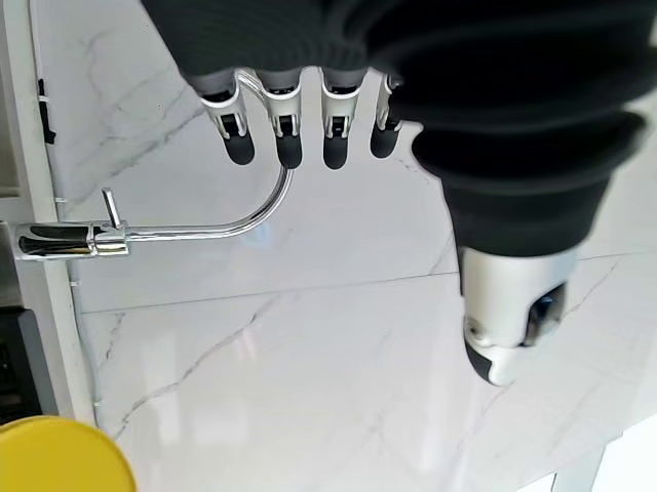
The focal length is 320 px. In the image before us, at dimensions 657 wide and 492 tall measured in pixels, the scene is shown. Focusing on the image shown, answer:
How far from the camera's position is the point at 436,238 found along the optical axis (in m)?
0.717

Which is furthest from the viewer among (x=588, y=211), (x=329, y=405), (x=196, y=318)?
(x=329, y=405)

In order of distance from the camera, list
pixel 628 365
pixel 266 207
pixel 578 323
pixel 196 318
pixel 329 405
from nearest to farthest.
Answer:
pixel 266 207 → pixel 196 318 → pixel 329 405 → pixel 578 323 → pixel 628 365

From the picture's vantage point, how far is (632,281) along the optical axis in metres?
1.095

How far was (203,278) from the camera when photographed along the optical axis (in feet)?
1.775

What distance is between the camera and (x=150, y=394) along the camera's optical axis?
1.787 feet

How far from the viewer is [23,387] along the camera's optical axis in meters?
0.327

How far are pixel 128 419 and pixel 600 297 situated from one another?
4.275 feet

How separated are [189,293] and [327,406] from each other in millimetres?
377

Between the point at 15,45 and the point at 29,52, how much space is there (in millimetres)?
40

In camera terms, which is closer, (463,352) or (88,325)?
(88,325)

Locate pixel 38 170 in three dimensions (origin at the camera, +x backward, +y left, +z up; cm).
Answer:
(-40.2, 37.2, 11.9)

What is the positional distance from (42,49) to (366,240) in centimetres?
55.4

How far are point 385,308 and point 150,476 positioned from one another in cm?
53.8

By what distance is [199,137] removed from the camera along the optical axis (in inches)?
19.61

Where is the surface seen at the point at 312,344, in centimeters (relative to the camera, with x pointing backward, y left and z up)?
(-64.7, 4.4, -16.3)

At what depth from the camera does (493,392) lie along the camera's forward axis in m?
0.903

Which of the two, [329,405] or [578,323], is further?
[578,323]

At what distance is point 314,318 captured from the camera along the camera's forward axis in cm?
63.6

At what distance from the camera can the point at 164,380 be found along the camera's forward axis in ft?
1.801

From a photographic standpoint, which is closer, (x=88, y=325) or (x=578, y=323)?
(x=88, y=325)

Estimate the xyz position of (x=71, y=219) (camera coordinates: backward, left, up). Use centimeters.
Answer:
(-45.4, 37.1, 6.3)

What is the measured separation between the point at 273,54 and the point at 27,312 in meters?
0.422
